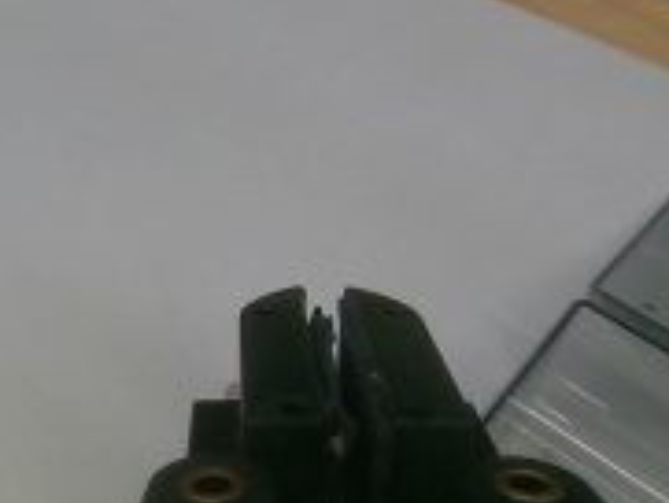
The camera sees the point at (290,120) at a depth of 0.322 metres.
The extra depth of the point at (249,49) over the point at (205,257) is 0.082 metres.
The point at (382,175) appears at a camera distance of 0.306 metres.
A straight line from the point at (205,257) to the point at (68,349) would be 0.057 metres long.
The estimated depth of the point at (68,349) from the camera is 0.238 metres.
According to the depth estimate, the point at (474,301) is 0.269 metres from the camera.
